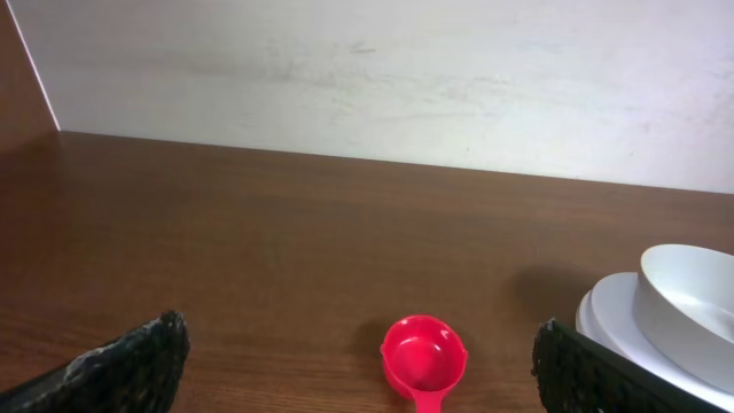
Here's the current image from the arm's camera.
[request] Please say if the scoop at (424, 351) is on the left or right of the tool.
[reply] right
[request] Work out how far the gripper fingertips are from the bowl at (694, 264).
[reply] It measures 0.341 metres.
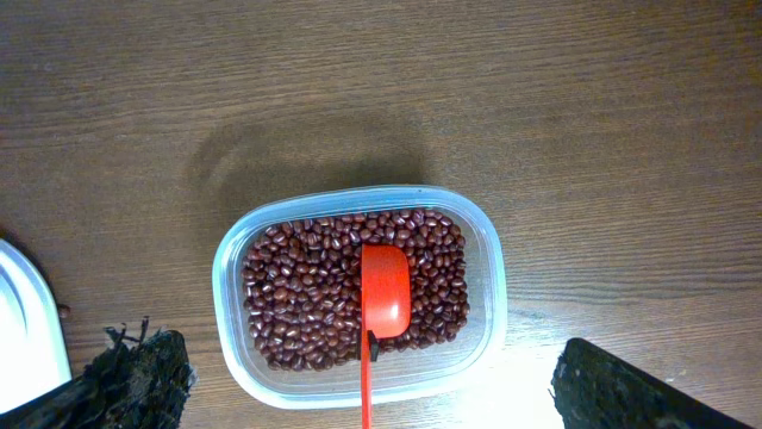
[request] Please say if the container at (413, 373) is on the left or right of the tool.
[reply] right
[request] Work out how far the gripper fingertips are from the scoop.
[reply] It measures 0.130 metres.
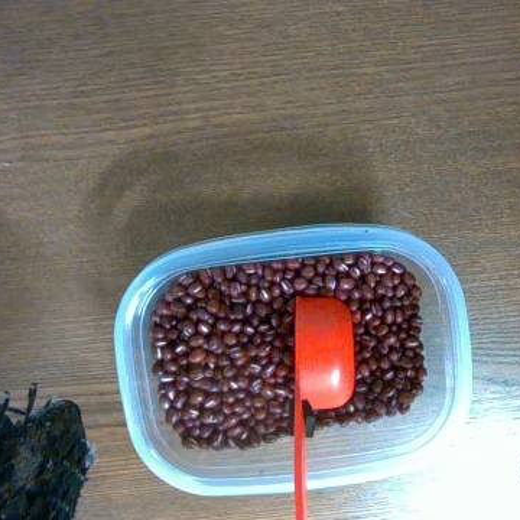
[request] Please say if the container at (358, 452) is on the left or right of the tool.
[reply] right
[request] Work out how far the gripper fingertips are from the scoop.
[reply] It measures 0.124 metres.
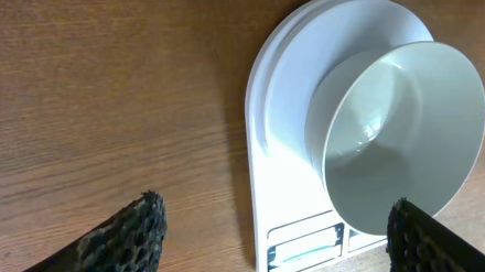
[request] Please say if the scale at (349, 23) is on the left or right of the tool.
[reply] right
[request] Work out how far the gripper fingertips are from the bowl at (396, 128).
[reply] It measures 0.182 metres.
